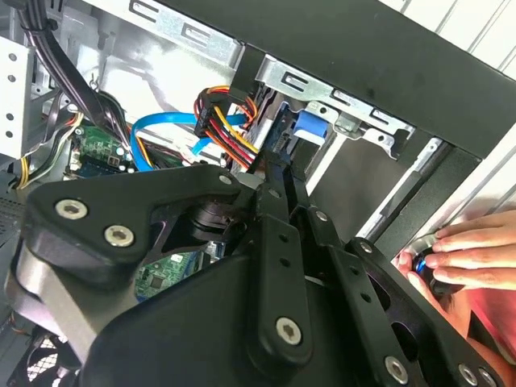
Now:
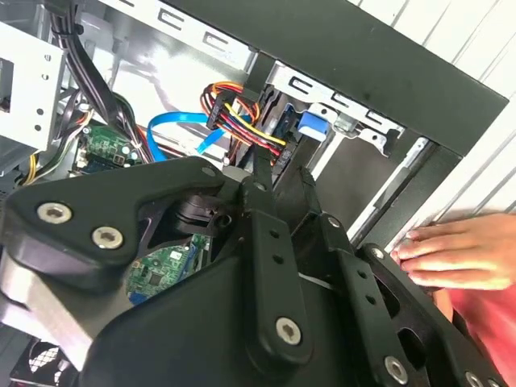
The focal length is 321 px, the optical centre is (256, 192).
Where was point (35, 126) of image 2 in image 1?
[7, 133]
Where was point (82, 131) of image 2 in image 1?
[74, 132]
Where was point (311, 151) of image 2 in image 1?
[311, 154]
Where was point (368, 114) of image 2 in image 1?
[373, 113]
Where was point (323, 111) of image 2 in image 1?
[322, 110]
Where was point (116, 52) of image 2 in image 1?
[102, 49]
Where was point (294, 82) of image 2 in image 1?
[288, 78]
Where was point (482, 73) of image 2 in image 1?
[501, 62]
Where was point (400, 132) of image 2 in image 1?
[409, 132]
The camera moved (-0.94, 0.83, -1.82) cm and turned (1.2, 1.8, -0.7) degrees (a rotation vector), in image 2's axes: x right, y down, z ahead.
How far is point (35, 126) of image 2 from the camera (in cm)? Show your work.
Match in image 1: (7, 133)
Lens distortion: small
Without the rotation = (7, 133) rotated by (-1.2, -1.8, 0.7) degrees = (-8, 135)
Shift in x = -8 - 35 = -43 px
Pixels from centre = -8 - 256 = -264 px
Depth = (focal length * move right - pixels from centre * move ahead) / shift = (321 * (-0.94) - (-264) * (-1.82)) / (-43) = (-301.74 - 480.48) / (-43) = -782.22 / (-43) = 18.2 cm
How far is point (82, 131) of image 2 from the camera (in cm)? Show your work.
Match in image 1: (74, 132)
Lens distortion: small
Without the rotation = (74, 132) rotated by (-1.2, -1.8, 0.7) degrees = (62, 136)
Shift in x = 62 - 82 = -20 px
Pixels from centre = 62 - 256 = -194 px
Depth = (focal length * move right - pixels from centre * move ahead) / shift = (321 * (-0.94) - (-194) * (-1.82)) / (-20) = (-301.74 - 353.08) / (-20) = -654.82 / (-20) = 32.7 cm
